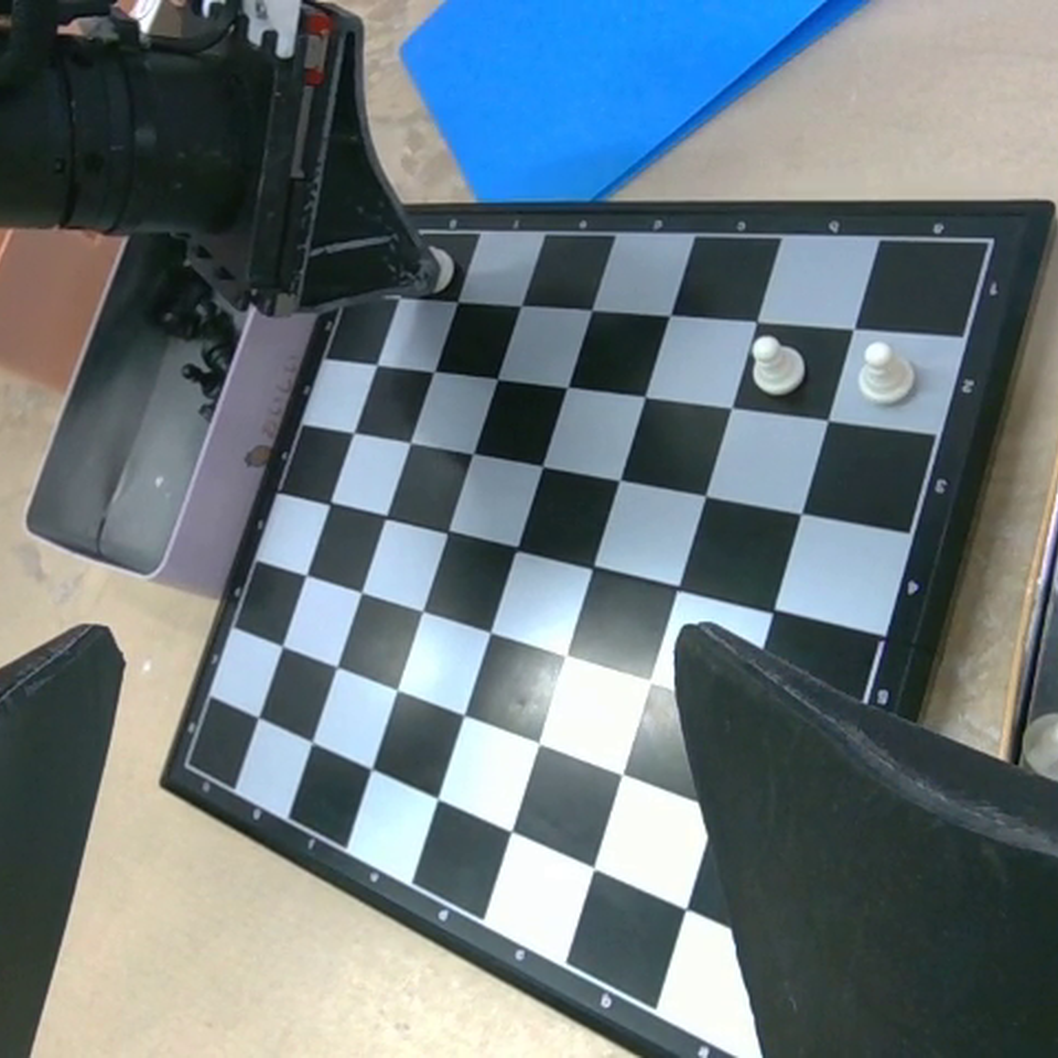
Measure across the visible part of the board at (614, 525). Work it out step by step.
Physical size ≈ 27.8 cm
Edges: (468, 956), (723, 206)
Apparent size = √((723 − 468)² + (956 − 206)²) = 792 px
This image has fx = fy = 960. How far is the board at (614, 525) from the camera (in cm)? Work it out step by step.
Distance = focal length × physical size ÷ apparent size = 960 × 27.8 ÷ 792 = 33.7 cm
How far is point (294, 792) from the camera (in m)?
0.38
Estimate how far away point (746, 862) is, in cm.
11.8
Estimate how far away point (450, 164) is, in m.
0.45
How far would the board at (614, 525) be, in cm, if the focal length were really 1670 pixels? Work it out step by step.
Distance = focal length × physical size ÷ apparent size = 1670 × 27.8 ÷ 792 = 58.6 cm
